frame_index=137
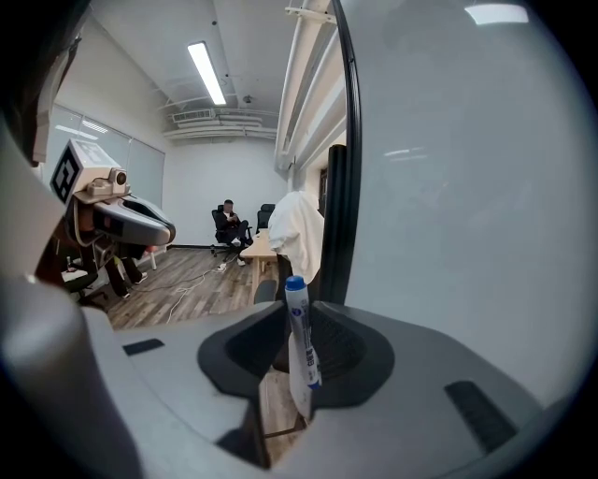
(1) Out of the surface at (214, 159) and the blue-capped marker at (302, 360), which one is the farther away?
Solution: The surface at (214, 159)
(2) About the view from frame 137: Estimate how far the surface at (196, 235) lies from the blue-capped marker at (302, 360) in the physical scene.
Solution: 3.8 meters
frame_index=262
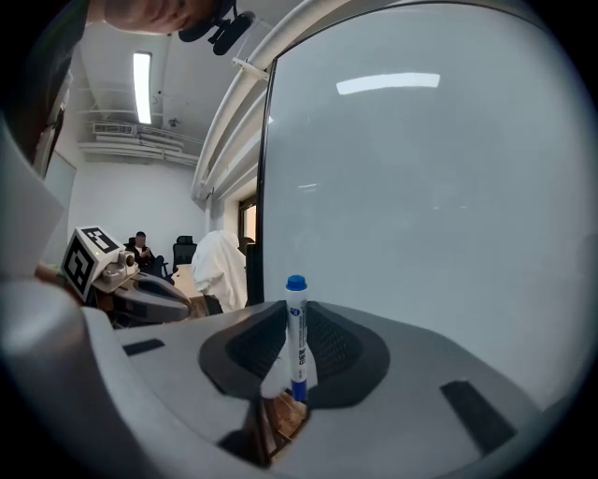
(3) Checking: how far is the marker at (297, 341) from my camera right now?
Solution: 0.1 meters
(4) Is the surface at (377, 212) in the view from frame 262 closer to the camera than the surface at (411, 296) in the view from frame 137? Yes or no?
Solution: No
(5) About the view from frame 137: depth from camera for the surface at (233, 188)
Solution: 3.0 meters
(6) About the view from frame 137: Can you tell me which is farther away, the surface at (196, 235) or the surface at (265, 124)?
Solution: The surface at (196, 235)
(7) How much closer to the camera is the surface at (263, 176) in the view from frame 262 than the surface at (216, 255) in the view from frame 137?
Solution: 2.6 meters
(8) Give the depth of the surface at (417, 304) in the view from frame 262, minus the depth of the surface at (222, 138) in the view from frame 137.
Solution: -2.6 meters
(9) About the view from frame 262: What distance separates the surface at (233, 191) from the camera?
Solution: 2.0 meters
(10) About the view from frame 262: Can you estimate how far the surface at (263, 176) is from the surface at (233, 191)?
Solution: 2.1 meters
